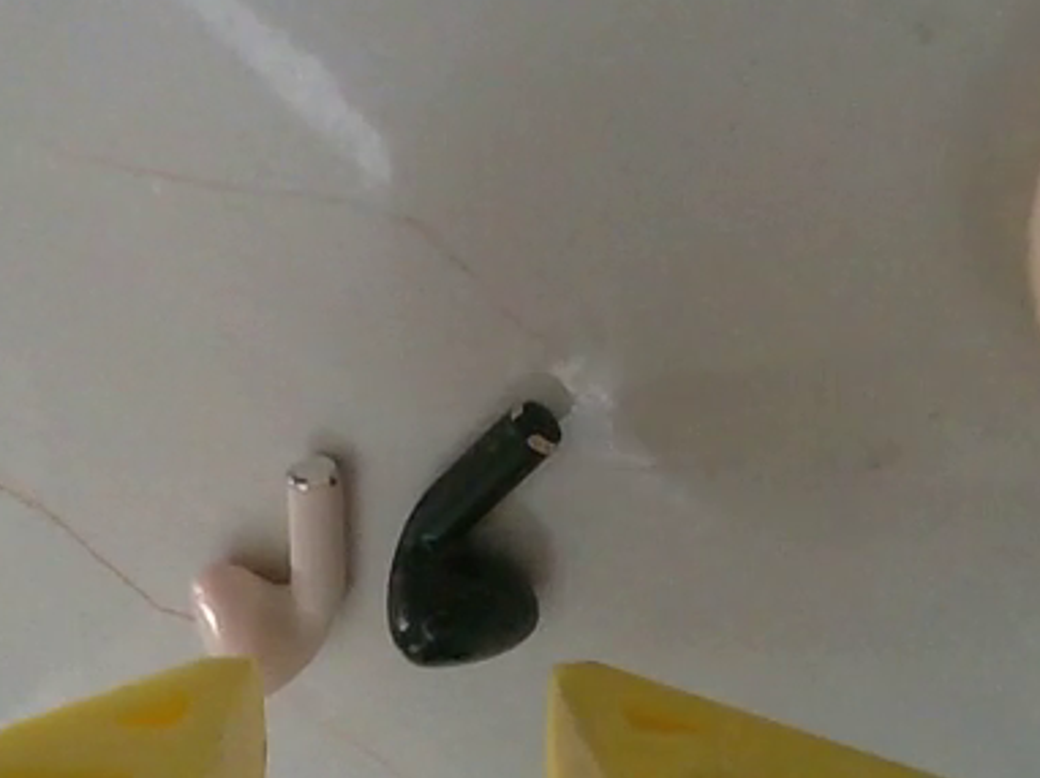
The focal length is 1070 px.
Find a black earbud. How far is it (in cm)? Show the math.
Position in the image: (464, 605)
Opposite edges: (456, 661), (483, 434)
Span in the image = √((483 − 456)² + (661 − 434)²) = 229 px
True span ≈ 2.6 cm
Depth = focal length × true span ÷ span in the image = 1070 × 2.6 ÷ 229 = 12.1 cm
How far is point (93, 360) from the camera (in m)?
0.13
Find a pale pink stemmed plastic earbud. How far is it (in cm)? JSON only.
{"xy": [270, 624], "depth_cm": 12.6}
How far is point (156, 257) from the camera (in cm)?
11.7
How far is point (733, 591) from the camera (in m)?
0.11
